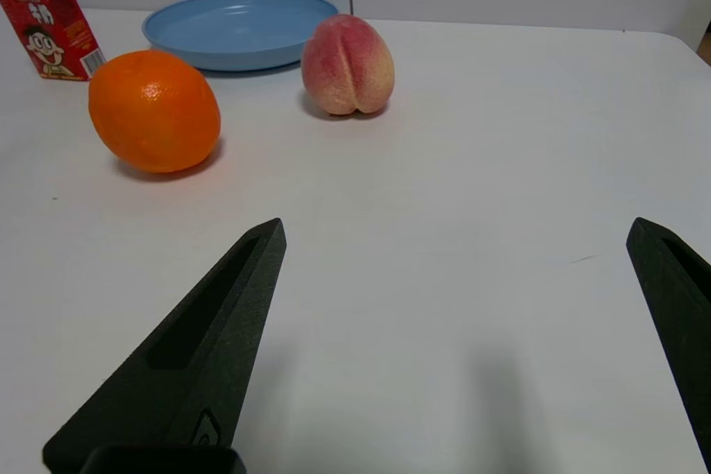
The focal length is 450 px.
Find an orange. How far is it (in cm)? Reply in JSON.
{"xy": [153, 108], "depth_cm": 27.3}
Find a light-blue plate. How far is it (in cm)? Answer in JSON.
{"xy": [228, 34], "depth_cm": 49.7}
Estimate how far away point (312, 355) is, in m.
0.215
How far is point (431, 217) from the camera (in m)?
0.290
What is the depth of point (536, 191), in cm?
31.3
